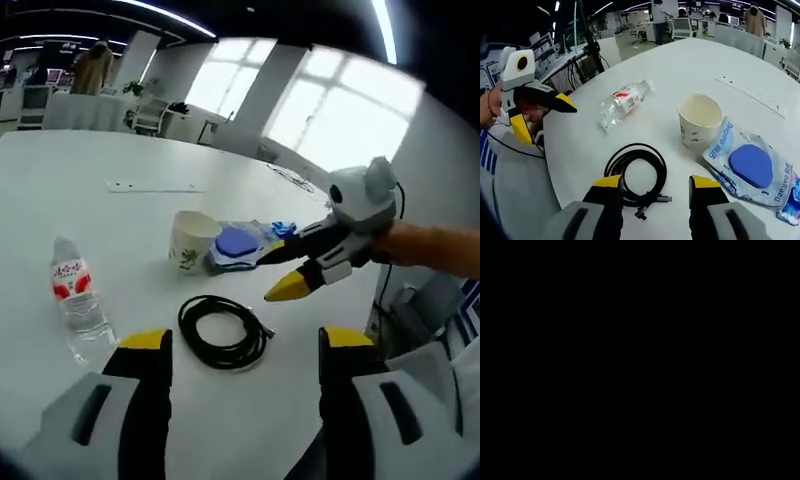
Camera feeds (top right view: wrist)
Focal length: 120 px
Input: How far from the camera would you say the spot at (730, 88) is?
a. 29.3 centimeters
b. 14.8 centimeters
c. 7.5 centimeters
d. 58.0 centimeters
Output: a. 29.3 centimeters
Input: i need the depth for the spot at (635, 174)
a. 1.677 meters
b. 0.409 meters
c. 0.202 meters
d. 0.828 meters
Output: c. 0.202 meters
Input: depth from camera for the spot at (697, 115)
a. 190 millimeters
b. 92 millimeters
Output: a. 190 millimeters
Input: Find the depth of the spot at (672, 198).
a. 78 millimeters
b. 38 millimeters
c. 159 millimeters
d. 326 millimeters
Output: c. 159 millimeters
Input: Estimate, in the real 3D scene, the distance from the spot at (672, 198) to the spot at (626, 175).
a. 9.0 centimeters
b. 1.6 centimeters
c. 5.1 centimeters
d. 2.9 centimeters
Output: a. 9.0 centimeters
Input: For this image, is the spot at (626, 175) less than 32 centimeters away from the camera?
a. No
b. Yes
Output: b. Yes
